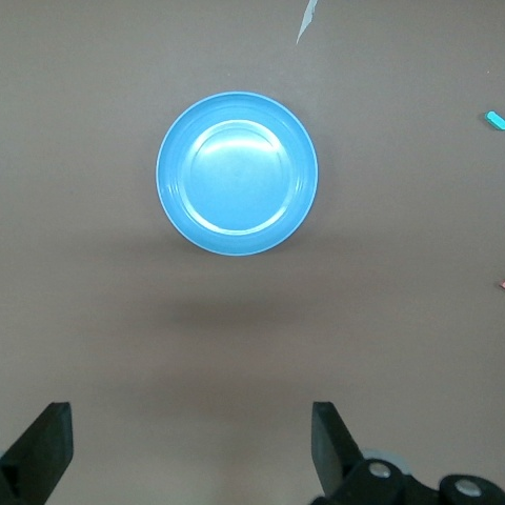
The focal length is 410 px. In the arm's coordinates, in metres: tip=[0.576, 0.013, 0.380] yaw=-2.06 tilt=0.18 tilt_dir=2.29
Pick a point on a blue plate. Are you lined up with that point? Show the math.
Blue plate: pixel (238, 167)
Spot straight below the gripper: (229, 231)
Error right in the picture ~ 0.013 m
Error up in the picture ~ 0.080 m
Picture right, in the arm's axes = (cos(yaw), sin(yaw)) = (cos(-2.06), sin(-2.06)) = (-0.470, -0.883)
Picture up, in the arm's axes = (-sin(yaw), cos(yaw)) = (0.883, -0.470)
Move = error right * picture right + error up * picture up = 0.013 * (-0.470, -0.883) + 0.080 * (0.883, -0.470) = (0.065, -0.049) m
Goal = tip + move = (0.576, 0.013) + (0.065, -0.049) = (0.641, -0.036) m
Length of the move = sqrt(0.065**2 + (-0.049)**2) = 0.081 m
Lined up (within 0.02 m)? 0.081 >= 0.02, so no
